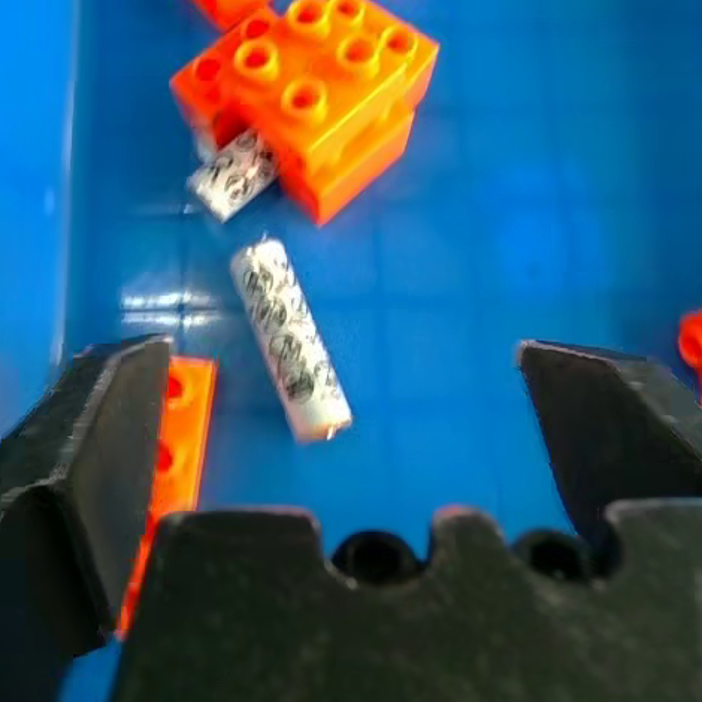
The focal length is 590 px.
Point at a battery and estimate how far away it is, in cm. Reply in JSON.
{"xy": [289, 336], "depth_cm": 14.3}
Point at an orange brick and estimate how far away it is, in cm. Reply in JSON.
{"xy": [309, 91], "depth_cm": 13.7}
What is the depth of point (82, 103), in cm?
17.3
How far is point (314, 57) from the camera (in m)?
0.140
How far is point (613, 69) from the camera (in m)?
0.179
